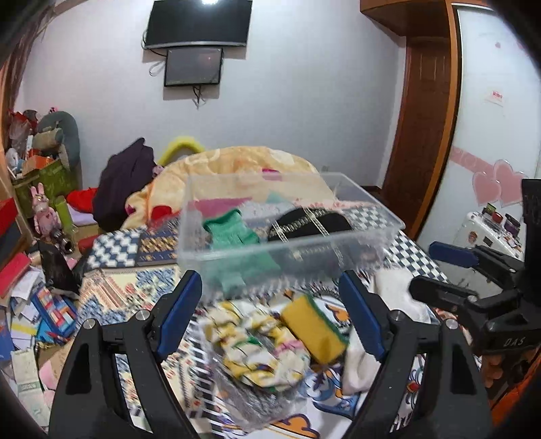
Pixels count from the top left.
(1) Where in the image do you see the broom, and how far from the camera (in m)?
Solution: This image doesn't seem to have a broom in it.
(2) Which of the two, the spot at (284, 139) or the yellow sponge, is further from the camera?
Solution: the spot at (284, 139)
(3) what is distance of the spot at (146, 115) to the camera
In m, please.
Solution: 1.18m
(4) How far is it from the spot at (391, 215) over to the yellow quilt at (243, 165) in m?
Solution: 0.66m
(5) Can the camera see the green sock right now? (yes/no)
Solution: yes
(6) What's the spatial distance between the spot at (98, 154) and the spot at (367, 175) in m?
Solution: 2.71m
